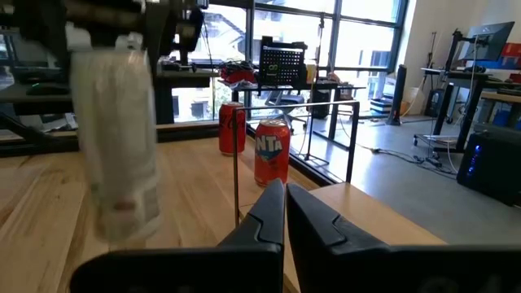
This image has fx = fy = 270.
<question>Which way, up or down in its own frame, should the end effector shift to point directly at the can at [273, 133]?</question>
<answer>Down.</answer>
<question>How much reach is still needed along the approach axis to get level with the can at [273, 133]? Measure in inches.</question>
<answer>13.9 in.</answer>
